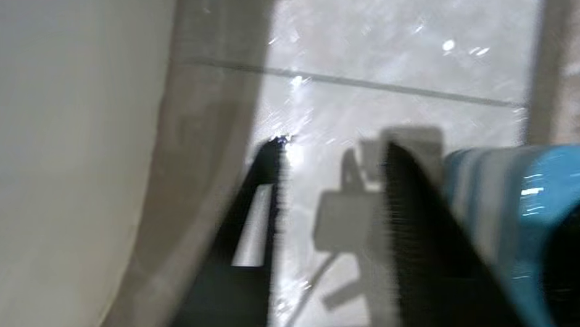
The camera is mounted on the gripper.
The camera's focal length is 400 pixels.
Operator: Can you tell how far the surface at column 181, row 227 is from the camera (inches)? Round it. Return JSON.
Robot: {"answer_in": 14}
Operator: Given 10 inches, is the surface at column 550, row 284 nearer the camera than that? Return JSON.
Robot: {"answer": true}
Operator: Q: distance between the surface at column 317, row 135 and the surface at column 429, row 78 (inches)? Round it. Return JSON.
Robot: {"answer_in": 4}
